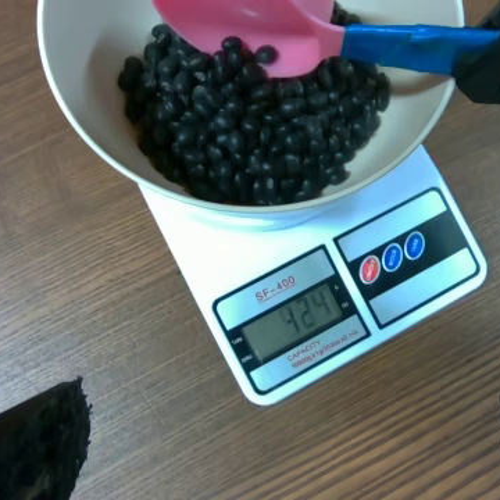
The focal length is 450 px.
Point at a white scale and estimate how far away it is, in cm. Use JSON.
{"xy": [311, 289], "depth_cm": 24.3}
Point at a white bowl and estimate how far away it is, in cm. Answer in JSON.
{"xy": [92, 29], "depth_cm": 20.2}
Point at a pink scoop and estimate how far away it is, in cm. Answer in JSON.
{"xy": [281, 22], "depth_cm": 17.4}
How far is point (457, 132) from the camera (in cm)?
28.7
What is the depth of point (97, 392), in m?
0.244
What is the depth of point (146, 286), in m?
0.256
